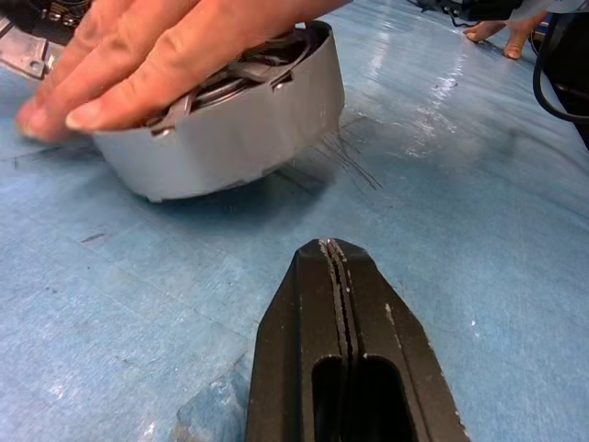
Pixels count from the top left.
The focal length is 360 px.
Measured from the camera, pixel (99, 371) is 85 mm away.
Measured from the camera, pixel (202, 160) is 109 mm away.
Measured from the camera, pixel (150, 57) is 107 mm away.
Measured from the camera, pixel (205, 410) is 83 mm away.
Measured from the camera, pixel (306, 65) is 109 mm away.
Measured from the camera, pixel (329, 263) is 80 mm away.
